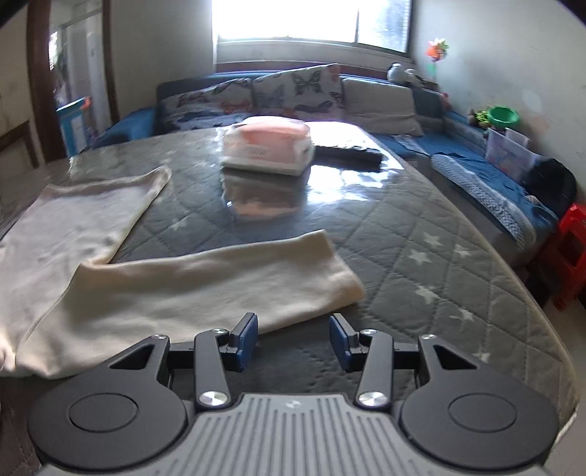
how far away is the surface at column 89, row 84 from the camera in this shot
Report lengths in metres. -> About 2.549 meters.
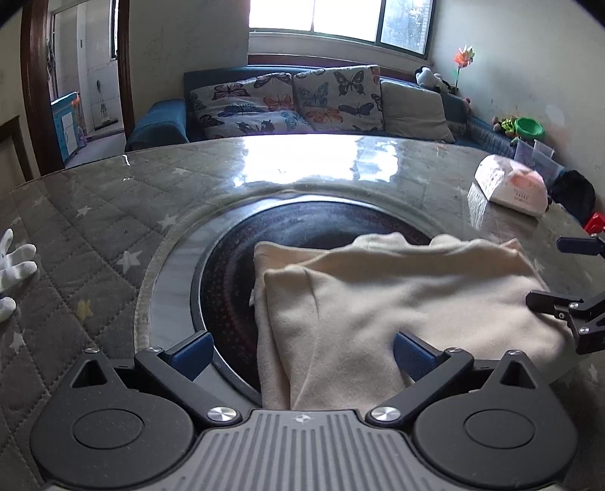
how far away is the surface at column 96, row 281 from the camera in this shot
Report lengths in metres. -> About 0.188 meters.
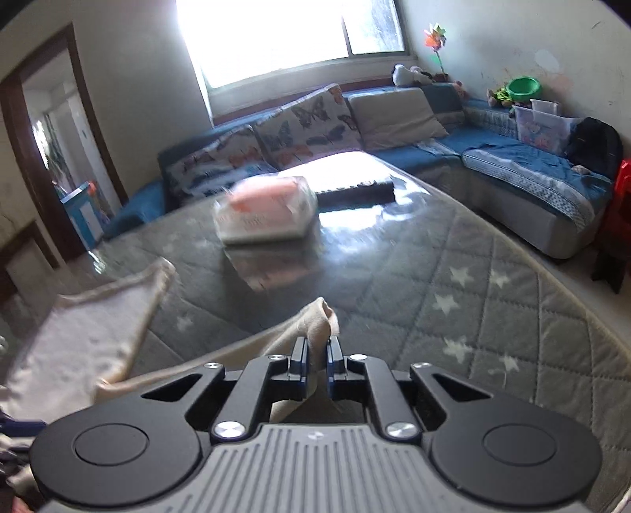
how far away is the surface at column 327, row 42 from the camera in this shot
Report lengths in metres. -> About 2.194 meters.
